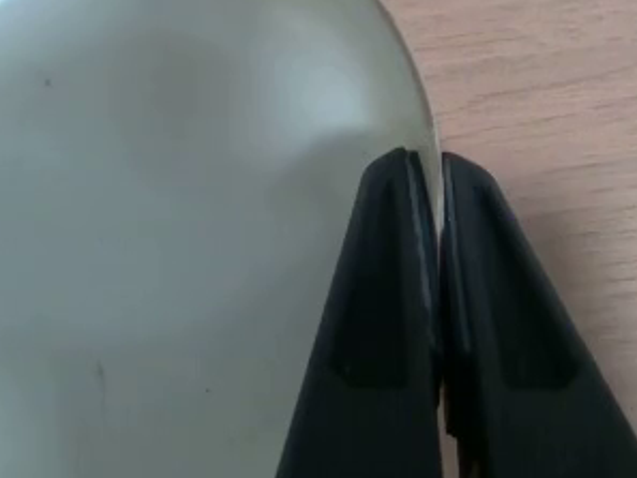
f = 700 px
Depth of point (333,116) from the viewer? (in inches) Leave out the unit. 5.6
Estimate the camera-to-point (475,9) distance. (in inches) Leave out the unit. 6.4
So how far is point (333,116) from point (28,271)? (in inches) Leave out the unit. 2.9
